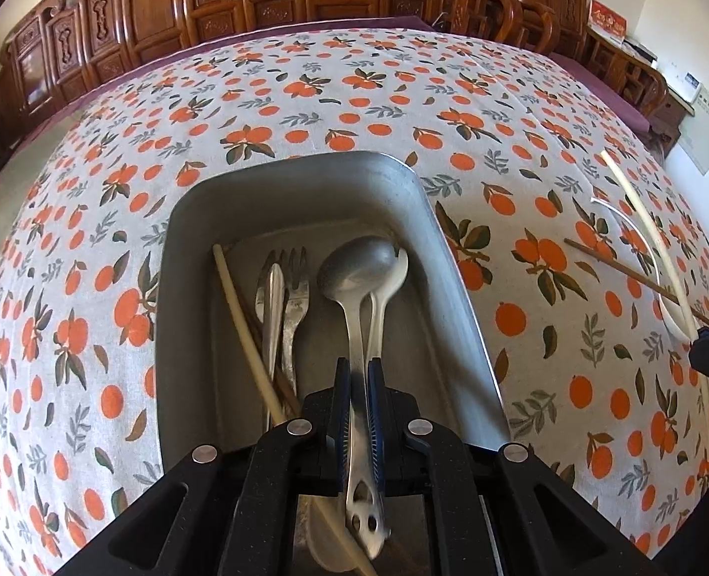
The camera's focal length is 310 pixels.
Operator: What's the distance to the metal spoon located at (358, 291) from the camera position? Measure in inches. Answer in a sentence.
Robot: From the viewpoint of this photo, the metal spoon located at (358, 291) is 5.8 in away.
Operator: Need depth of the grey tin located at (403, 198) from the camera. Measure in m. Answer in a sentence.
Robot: The camera sees the grey tin located at (403, 198) at a depth of 0.155 m.
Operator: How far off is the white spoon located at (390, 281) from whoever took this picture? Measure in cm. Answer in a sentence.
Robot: The estimated depth of the white spoon located at (390, 281) from the camera is 14.9 cm.
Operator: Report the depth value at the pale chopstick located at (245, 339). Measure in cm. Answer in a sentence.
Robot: The distance from the camera to the pale chopstick located at (245, 339) is 13.7 cm.
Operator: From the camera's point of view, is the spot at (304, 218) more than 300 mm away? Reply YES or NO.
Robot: NO
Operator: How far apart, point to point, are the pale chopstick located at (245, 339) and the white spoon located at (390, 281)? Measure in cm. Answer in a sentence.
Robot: The pale chopstick located at (245, 339) and the white spoon located at (390, 281) sit about 7.5 cm from each other.
